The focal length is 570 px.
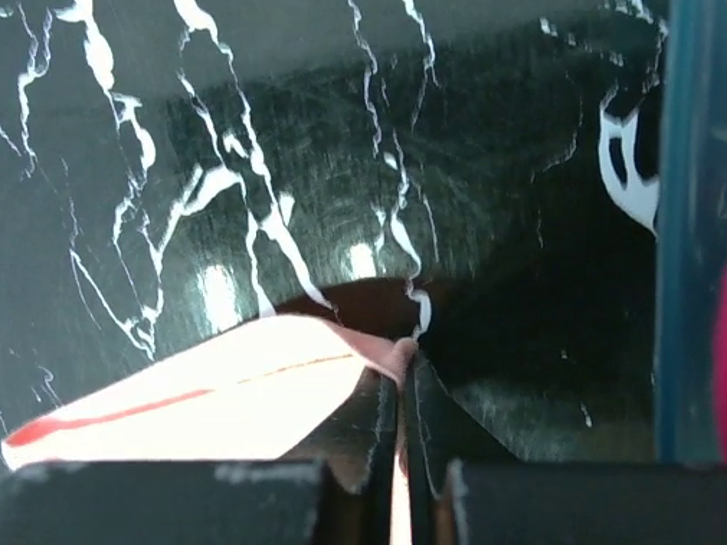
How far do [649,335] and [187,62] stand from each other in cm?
13.3

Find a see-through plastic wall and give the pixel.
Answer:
(690, 197)

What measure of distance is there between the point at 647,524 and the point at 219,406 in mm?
162

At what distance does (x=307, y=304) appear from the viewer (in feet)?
0.516

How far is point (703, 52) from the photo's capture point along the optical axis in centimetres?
10.8

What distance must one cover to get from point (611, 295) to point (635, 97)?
44 millimetres

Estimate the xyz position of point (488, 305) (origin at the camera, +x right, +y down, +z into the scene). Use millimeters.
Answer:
(31, 8, 138)

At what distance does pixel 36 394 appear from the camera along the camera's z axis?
0.688 feet

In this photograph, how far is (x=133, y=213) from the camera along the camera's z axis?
0.170 meters

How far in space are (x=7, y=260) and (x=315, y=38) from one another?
132 millimetres

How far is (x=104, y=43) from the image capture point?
15.7 cm

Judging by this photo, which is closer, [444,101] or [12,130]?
[444,101]

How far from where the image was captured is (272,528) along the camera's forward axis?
0.032m

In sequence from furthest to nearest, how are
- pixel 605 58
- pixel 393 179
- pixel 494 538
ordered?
pixel 393 179 > pixel 605 58 > pixel 494 538

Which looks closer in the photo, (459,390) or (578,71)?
(578,71)

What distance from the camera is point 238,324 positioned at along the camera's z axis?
0.551ft

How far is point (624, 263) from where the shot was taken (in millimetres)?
124

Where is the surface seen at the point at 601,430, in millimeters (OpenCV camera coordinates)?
(60, 40, 137)
